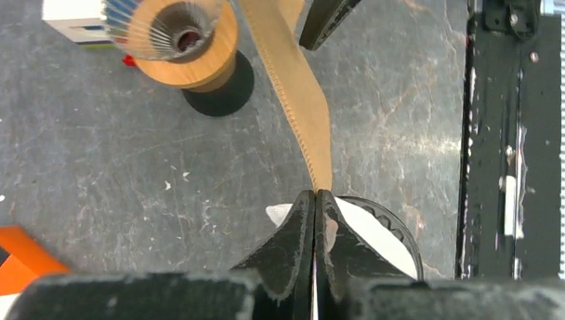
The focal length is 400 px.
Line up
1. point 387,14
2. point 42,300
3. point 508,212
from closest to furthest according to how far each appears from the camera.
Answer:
point 42,300
point 508,212
point 387,14

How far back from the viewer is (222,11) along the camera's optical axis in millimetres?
367

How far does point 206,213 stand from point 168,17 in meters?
0.228

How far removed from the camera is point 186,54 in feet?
1.163

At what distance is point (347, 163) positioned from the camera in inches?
19.05

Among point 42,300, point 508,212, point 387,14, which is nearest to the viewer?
point 42,300

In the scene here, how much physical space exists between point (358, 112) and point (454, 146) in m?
0.126

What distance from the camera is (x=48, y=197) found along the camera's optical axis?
0.515 meters

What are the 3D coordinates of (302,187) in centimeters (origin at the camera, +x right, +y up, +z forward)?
(2.5, -3.3, 48.7)

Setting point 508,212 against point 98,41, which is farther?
point 98,41

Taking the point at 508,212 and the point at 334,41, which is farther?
the point at 334,41

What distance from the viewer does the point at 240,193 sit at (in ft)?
1.615

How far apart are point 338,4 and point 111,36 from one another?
0.770 ft

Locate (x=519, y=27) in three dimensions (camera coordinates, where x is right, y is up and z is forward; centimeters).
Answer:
(30.0, 16.7, 47.4)

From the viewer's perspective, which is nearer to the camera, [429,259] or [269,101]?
[429,259]

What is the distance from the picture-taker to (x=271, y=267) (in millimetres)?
82

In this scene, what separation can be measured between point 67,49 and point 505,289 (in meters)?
0.607

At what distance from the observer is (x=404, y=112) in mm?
485

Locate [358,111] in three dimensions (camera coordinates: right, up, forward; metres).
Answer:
(0.095, 0.061, 0.491)

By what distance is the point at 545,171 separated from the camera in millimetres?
456

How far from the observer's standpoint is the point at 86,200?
510 millimetres

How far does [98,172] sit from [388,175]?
355mm

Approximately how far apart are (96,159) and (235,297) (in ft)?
1.744
